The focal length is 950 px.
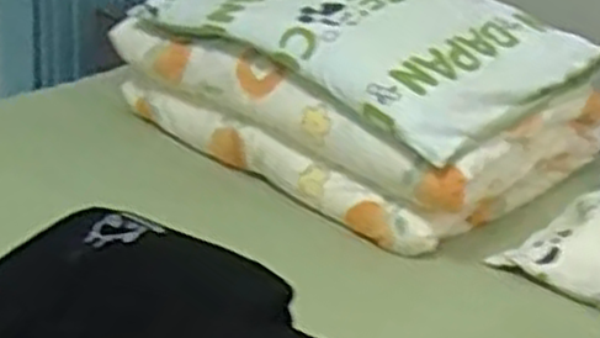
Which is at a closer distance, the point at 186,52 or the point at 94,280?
the point at 94,280

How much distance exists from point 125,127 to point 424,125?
2.167ft

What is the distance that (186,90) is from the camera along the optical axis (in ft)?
5.029

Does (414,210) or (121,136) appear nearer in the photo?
(414,210)

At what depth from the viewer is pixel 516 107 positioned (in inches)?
52.78

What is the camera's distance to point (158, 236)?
2.704ft

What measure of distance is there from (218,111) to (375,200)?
320 mm

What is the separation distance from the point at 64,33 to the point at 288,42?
1279mm

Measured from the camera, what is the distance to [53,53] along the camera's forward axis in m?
2.492

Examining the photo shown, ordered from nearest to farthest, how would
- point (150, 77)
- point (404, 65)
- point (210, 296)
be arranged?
point (210, 296) → point (404, 65) → point (150, 77)

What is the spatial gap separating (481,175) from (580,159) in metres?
0.313

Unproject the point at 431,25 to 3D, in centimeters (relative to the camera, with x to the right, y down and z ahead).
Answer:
(19.1, -20.8, 138.9)

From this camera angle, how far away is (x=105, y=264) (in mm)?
802

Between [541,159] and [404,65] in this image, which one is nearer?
[404,65]

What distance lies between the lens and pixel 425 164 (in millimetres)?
1256

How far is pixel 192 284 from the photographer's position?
79.1 centimetres

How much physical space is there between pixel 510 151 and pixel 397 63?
20.1 cm

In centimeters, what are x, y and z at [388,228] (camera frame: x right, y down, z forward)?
(12.3, 8.3, 132.1)

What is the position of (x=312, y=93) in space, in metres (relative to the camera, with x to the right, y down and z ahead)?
(0.017, -0.107, 1.349)

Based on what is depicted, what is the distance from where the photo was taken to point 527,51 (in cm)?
138.2

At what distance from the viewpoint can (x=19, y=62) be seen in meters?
2.469

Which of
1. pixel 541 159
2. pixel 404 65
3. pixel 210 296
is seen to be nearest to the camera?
pixel 210 296

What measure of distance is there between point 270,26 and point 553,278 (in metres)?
0.538
